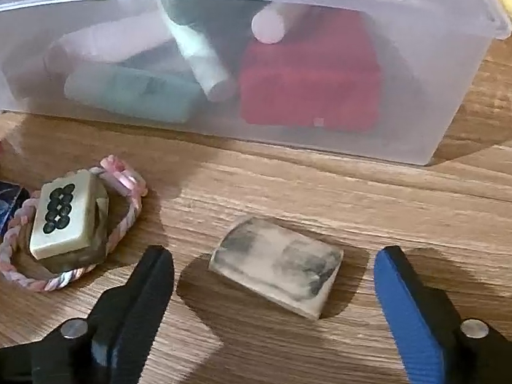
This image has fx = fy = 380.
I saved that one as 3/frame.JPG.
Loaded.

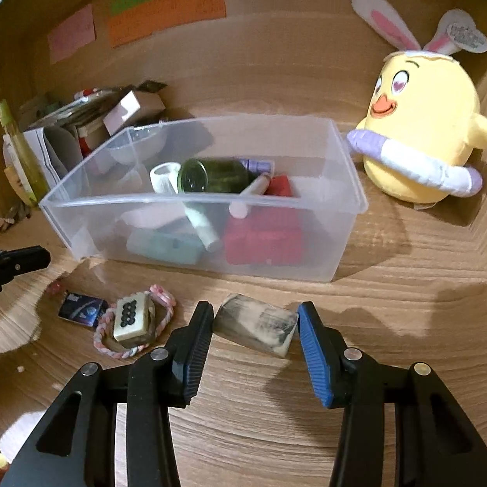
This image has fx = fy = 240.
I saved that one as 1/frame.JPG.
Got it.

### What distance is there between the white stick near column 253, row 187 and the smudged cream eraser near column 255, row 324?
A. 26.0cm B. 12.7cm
B

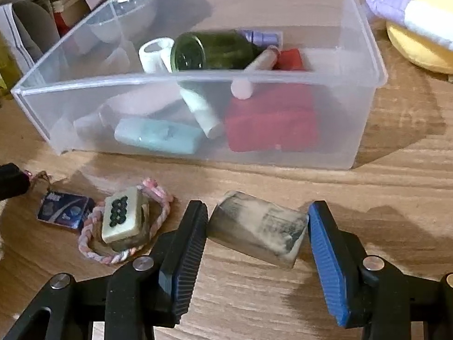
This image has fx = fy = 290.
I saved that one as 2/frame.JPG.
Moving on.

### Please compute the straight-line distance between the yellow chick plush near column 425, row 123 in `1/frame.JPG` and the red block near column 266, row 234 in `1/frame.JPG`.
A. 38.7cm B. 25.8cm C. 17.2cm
C

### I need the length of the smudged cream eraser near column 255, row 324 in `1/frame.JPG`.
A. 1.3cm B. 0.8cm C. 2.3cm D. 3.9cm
D

